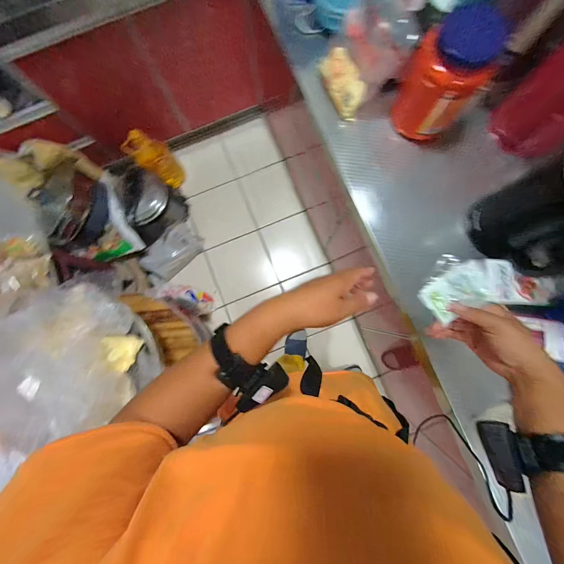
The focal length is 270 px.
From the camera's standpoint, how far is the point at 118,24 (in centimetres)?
96.8

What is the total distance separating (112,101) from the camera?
44.10 inches

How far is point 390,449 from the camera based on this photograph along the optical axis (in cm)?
25.5

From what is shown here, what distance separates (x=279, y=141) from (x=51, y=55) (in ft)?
2.880

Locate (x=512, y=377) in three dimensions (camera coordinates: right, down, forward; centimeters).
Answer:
(29.6, 12.2, 34.6)

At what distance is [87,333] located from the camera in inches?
25.37

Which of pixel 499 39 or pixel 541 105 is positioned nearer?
pixel 499 39

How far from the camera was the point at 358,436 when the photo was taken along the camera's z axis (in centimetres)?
26.9

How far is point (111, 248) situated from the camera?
1.118 metres

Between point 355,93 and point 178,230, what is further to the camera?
point 178,230

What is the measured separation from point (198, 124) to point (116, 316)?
1056 millimetres

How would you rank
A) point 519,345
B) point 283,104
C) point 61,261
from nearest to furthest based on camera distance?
point 519,345 → point 61,261 → point 283,104

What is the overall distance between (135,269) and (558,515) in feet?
4.286

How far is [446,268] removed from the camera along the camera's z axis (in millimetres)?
391

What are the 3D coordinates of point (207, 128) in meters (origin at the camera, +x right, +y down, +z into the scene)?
(-0.364, -0.753, 1.324)

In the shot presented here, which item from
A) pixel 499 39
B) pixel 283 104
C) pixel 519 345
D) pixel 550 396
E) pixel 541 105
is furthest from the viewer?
pixel 283 104

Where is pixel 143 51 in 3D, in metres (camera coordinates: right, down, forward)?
(-0.543, -0.905, 1.056)

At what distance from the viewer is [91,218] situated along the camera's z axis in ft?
3.573

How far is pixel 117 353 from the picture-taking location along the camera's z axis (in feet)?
2.173

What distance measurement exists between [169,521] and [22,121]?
4.907 ft

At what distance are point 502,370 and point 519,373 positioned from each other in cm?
2.4

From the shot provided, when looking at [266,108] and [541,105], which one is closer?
[541,105]

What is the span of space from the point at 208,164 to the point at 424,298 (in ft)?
4.196
